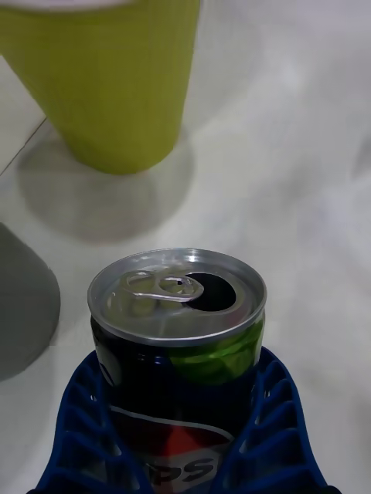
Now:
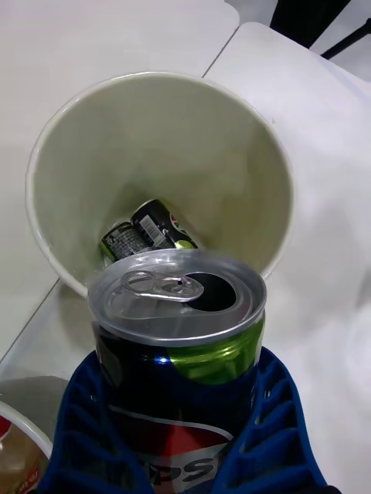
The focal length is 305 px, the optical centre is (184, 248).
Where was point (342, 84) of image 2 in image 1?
out of view
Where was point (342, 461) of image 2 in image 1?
[342, 331]
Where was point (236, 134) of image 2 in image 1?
out of view
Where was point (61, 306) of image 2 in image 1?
[21, 176]
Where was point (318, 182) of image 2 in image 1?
[303, 51]
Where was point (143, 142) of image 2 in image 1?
out of view
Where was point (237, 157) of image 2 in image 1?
out of view
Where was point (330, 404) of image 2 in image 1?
[326, 272]
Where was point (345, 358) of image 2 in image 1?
[343, 224]
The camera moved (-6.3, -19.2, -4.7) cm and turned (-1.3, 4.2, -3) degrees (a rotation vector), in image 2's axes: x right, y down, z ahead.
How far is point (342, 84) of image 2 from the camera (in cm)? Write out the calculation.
Same point in image 1: out of view, so can't triangulate
Depth ~ 57.7 cm
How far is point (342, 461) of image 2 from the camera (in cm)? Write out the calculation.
Same point in image 1: (342, 331)
Lens distortion: small
Without the rotation = (342, 331) rotated by (1.3, -4.2, 3) degrees = (310, 328)
Shift in y = 328 - 461 = -133 px
Pixels from centre = 328 - 248 = 80 px
Depth = (focal length * move down - pixels from centre * move ahead) / shift = (305 * (-19.2) - 80 * (-4.7)) / (-133) = (-5856 - (-376)) / (-133) = -5480 / (-133) = 41.2 cm
